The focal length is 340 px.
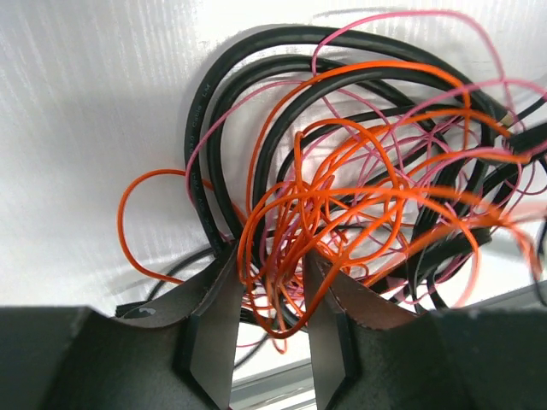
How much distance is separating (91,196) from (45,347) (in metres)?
0.109

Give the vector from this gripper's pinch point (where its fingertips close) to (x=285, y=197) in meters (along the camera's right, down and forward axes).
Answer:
(0.005, -0.022, -0.027)

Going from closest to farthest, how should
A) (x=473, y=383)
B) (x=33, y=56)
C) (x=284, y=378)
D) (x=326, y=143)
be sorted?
(x=473, y=383) → (x=33, y=56) → (x=326, y=143) → (x=284, y=378)

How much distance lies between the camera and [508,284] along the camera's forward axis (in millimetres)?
249

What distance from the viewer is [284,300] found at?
0.490 ft

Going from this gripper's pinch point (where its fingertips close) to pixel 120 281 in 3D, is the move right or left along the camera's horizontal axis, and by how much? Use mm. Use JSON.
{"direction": "left", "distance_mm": 68}

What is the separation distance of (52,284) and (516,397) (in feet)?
0.533

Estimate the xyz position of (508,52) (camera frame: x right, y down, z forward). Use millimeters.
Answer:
(105, -71, 149)

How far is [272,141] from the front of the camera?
12.7 cm

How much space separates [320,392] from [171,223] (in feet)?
0.286

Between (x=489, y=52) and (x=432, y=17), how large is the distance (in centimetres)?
3.7

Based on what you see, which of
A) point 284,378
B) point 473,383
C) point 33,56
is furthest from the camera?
point 284,378

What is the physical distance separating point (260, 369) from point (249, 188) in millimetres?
133

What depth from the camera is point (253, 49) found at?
113mm

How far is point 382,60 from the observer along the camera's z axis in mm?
124

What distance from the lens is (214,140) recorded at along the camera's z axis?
0.124 meters

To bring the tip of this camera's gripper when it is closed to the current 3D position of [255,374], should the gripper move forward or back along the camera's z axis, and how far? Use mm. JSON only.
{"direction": "forward", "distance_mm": 64}

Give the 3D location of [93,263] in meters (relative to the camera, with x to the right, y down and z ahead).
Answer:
(-0.078, 0.023, 0.142)

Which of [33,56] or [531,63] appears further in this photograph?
[531,63]

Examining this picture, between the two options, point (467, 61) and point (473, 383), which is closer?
point (473, 383)

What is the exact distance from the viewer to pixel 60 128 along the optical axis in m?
0.113

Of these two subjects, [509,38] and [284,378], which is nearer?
[509,38]

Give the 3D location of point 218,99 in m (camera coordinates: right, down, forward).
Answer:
(-0.020, -0.040, 0.120)

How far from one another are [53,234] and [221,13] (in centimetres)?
10.4

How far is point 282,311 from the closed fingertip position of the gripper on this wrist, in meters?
0.030

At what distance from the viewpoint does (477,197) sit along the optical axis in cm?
15.9

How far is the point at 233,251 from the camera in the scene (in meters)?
0.133
